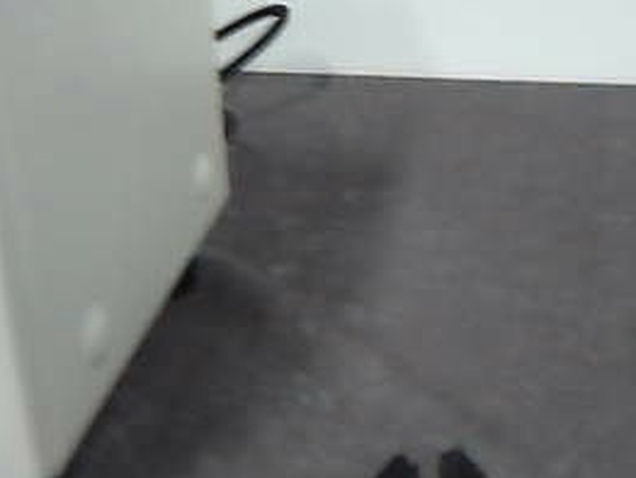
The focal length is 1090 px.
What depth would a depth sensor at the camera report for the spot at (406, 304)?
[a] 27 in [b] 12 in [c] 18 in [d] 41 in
c
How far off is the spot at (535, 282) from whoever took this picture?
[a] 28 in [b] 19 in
b
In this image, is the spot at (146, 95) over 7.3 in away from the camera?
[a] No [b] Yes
b
